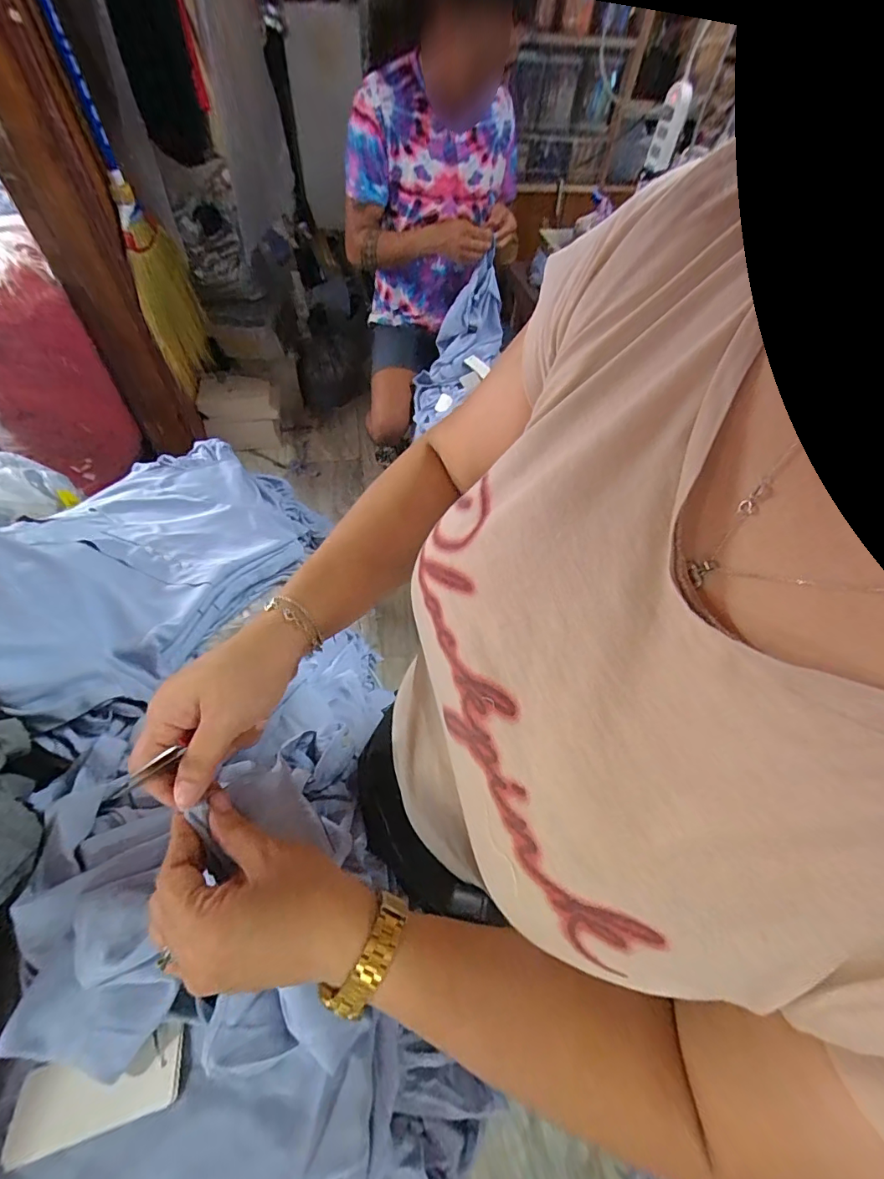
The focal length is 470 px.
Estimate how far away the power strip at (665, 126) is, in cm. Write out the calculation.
Edge pixels: (685, 77), (652, 175)
Actual span ≈ 20.5 cm
Span in the image = sqrt((685 - 652)^2 + (175 - 77)^2) = 103 px
Distance = focal length * actual span / span in the image = 470 * 20.5 / 103 = 93.5 cm
